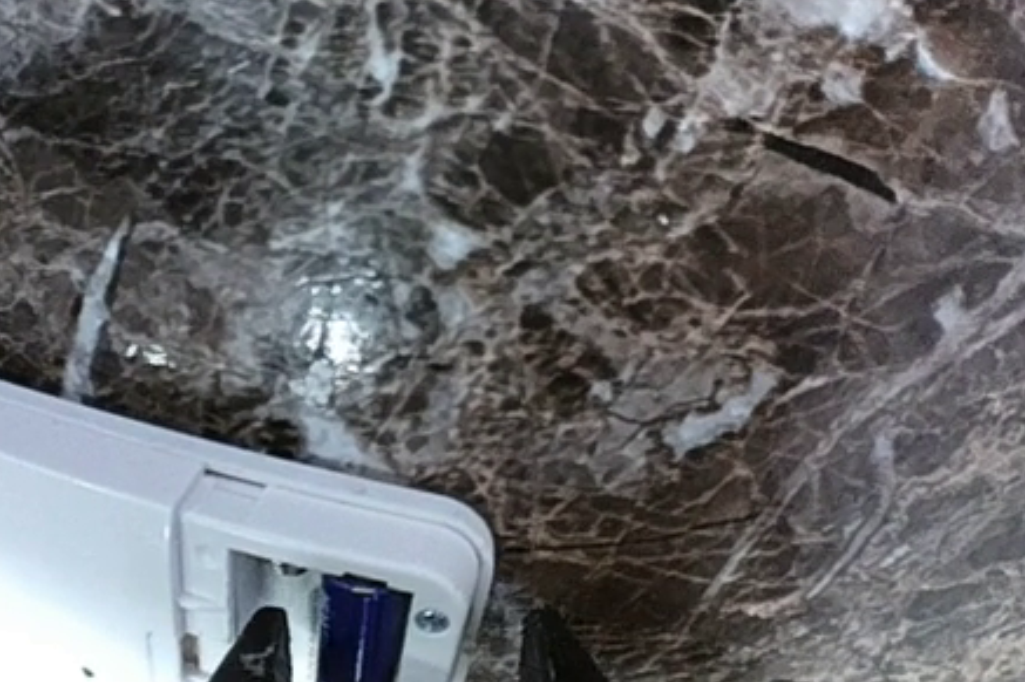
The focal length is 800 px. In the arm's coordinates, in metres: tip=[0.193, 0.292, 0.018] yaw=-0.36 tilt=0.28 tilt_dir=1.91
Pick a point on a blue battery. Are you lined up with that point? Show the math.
Blue battery: at (364, 617)
Going straight down, the gripper lands at: (405, 641)
Offset right in the image ≈ -0.004 m
Offset up in the image ≈ 0.009 m
Image right, in the arm's axes = (cos(yaw), sin(yaw)) = (cos(-0.36), sin(-0.36)) = (0.936, -0.352)
Image up, in the arm's axes = (-sin(yaw), cos(yaw)) = (0.352, 0.936)
Move = offset right × image right + offset up × image up = -0.004 × (0.936, -0.352) + 0.009 × (0.352, 0.936) = (-0.001, 0.010) m
Goal = tip + move = (0.193, 0.292) + (-0.001, 0.010) = (0.192, 0.302) m
Distance to move = √((-0.001)² + 0.010²) = 0.010 m
Lined up (within 0.02 m)? 0.010 < 0.02, so yes
